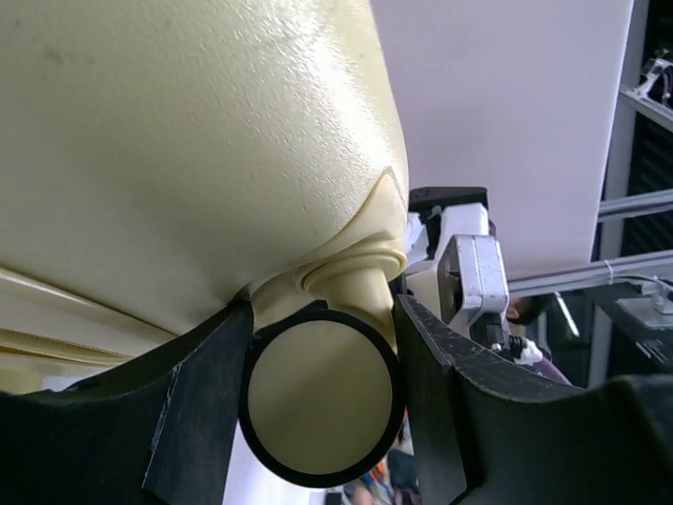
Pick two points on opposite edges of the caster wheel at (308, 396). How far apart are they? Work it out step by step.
Physical size ≈ 5.0 cm
Edges: (242, 387), (402, 411)
Size in pixels = √((402 - 242)² + (411 - 387)²) = 162 px
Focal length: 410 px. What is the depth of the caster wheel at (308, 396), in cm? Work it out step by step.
Distance from the camera = focal length · physical size / size in pixels = 410 · 5.0 / 162 = 12.7 cm
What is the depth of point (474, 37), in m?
0.549
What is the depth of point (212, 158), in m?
0.097
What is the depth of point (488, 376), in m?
0.076
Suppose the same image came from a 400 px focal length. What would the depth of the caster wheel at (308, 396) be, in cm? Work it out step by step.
Distance from the camera = focal length · physical size / size in pixels = 400 · 5.0 / 162 = 12.3 cm
